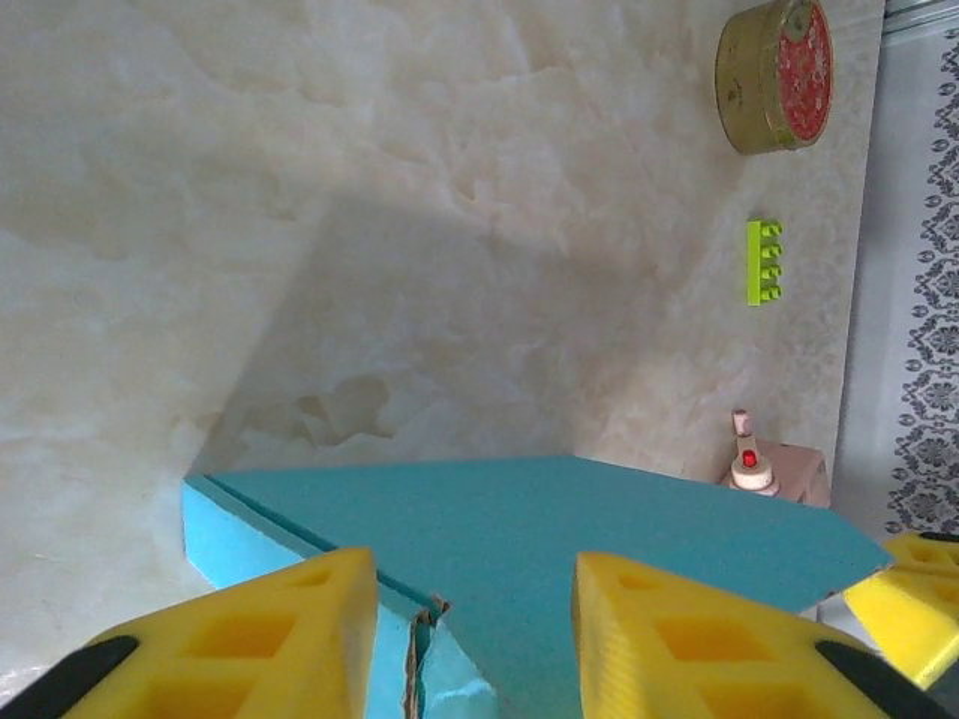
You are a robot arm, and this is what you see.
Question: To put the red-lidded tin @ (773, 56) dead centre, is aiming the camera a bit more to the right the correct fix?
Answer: yes

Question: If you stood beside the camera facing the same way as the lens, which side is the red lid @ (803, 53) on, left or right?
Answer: right

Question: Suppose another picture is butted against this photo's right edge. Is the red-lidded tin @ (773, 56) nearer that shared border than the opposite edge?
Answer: yes

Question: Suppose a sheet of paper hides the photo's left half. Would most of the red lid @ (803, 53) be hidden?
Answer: no

